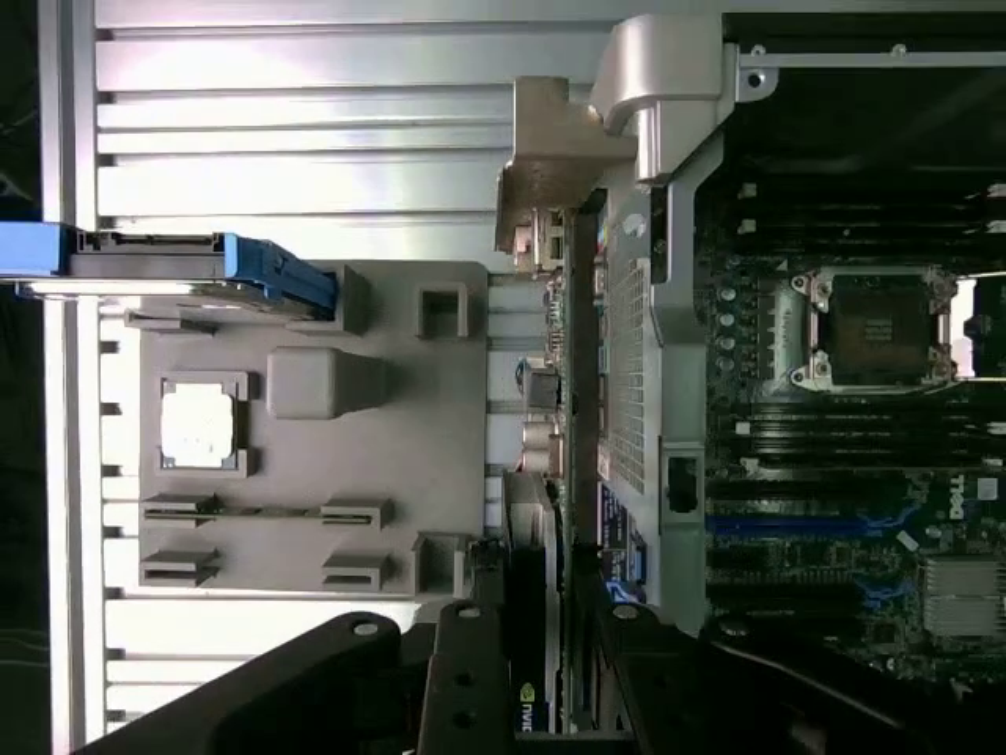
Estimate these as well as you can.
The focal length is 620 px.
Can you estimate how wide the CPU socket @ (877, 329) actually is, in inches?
3.2

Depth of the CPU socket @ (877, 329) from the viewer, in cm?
36.2

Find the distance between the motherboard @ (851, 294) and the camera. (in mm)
363

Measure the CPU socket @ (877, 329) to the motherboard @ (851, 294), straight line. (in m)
0.026

